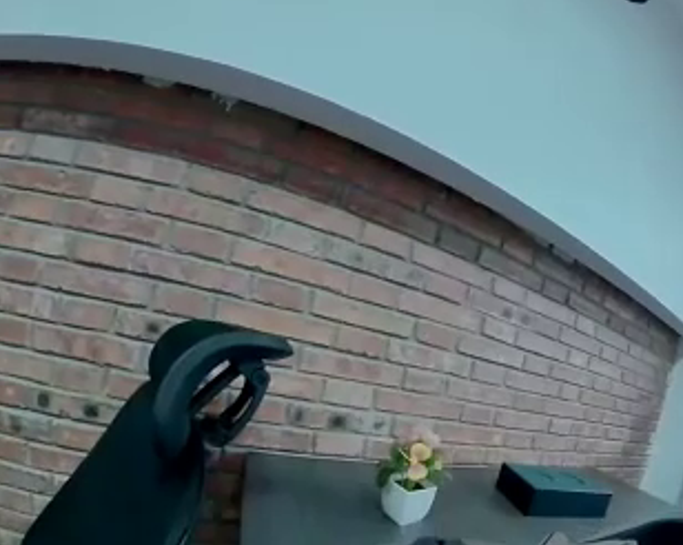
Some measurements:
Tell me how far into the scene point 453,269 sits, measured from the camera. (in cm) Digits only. 78.6
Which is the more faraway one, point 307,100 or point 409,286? point 409,286
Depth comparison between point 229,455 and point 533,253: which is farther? point 533,253
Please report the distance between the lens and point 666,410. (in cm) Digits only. 95.5
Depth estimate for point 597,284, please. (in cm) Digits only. 90.9
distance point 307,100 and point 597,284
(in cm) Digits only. 97.9
